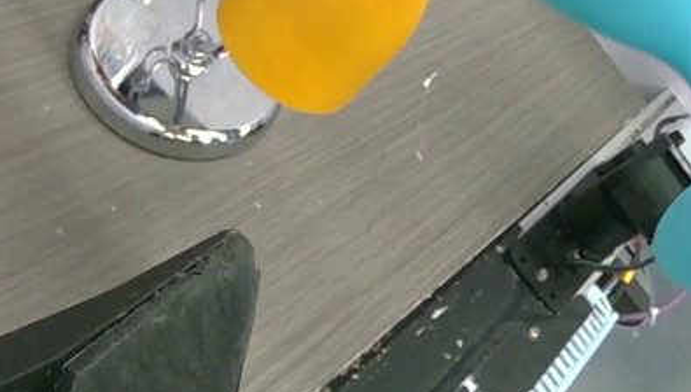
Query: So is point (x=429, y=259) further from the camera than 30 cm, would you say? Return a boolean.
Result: true
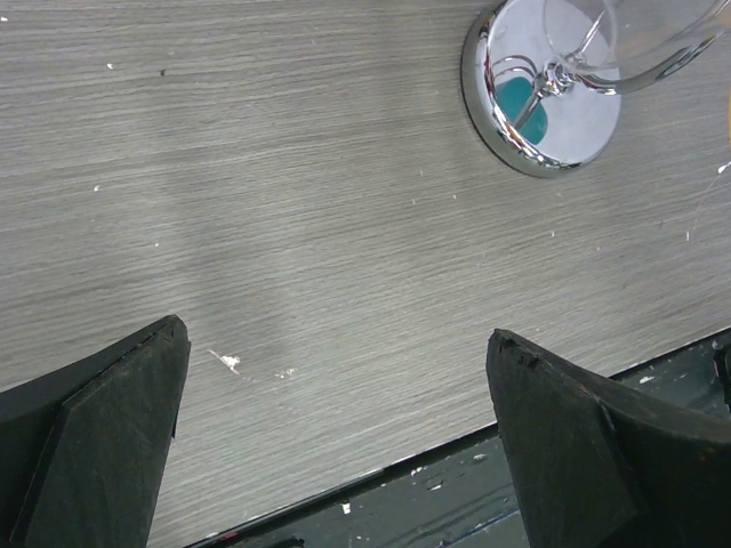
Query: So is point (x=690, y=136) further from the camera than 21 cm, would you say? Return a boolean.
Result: true
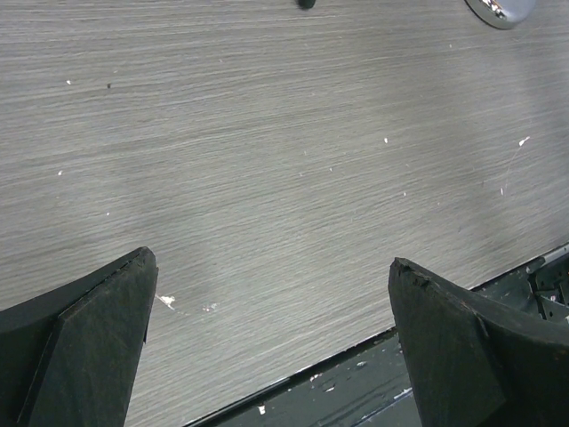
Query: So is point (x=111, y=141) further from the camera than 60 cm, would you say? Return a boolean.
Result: false
